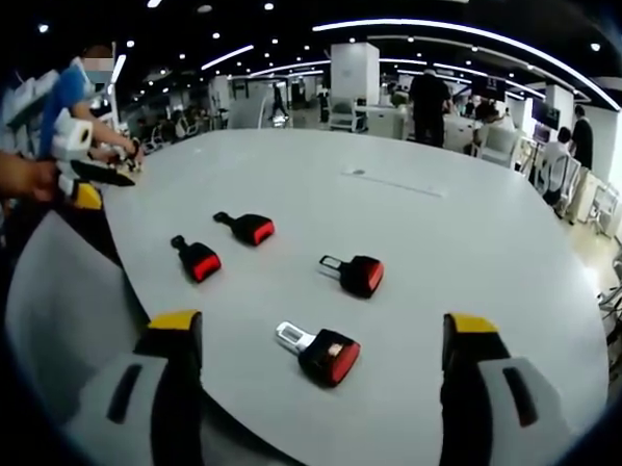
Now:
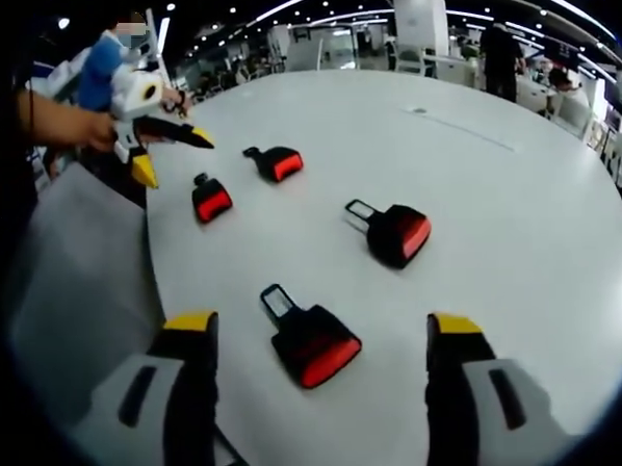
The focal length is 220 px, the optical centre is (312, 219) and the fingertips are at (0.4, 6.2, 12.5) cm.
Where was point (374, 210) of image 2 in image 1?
[341, 262]
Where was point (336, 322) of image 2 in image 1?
[341, 336]
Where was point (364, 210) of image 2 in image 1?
[333, 262]
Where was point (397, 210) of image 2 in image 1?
[359, 259]
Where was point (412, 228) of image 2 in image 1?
[372, 270]
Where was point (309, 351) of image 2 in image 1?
[329, 357]
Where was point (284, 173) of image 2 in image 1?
[261, 238]
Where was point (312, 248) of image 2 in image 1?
[300, 293]
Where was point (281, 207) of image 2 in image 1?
[264, 266]
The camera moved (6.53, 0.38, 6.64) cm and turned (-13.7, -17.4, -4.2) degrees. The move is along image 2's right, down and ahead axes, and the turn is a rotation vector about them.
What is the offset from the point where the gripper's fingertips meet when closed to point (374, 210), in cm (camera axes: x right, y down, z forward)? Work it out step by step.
Match in image 1: (341, 262)
Lens distortion: small
Without the rotation = (341, 262) rotated by (13.7, 17.4, 4.2) degrees = (411, 215)
Disparity in x = 411 - 374 = 37 px
Pixels from centre = 411 - 312 = 99 px
Depth = (focal length × move right - pixels from centre × move ahead) / disparity = (220 × 6.53 - 99 × 6.64) / 37 = (1436.6 - 657.36) / 37 = 779.24 / 37 = 21.1 cm
Right of the camera ≈ 6.2 cm
Down from the camera ≈ -0.9 cm
Offset = (right, down, depth) - fingertips = (6.2, -0.9, 21.1) - (0.4, 6.2, 12.5) = (5.8, -7.1, 8.6) cm
Between the fingers? no
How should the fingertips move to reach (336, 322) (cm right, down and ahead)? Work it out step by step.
Match in image 1: (341, 336)
Lens distortion: large, but it mostly cancels out here
Without the rotation = (341, 336) rotated by (13.7, 17.4, 4.2) degrees = (401, 285)
Disparity in x = 401 - 336 = 65 px
Pixels from centre = 401 - 312 = 89 px
Depth = (focal length × move right - pixels from centre × move ahead) / disparity = (220 × 6.53 - 89 × 6.64) / 65 = (1436.6 - 590.96) / 65 = 845.64 / 65 = 13.0 cm
Right of the camera ≈ 1.6 cm
Down from the camera ≈ 6.6 cm
Offset = (right, down, depth) - fingertips = (1.6, 6.6, 13.0) - (0.4, 6.2, 12.5) = (1.2, 0.4, 0.5) cm
Between the fingers? maybe
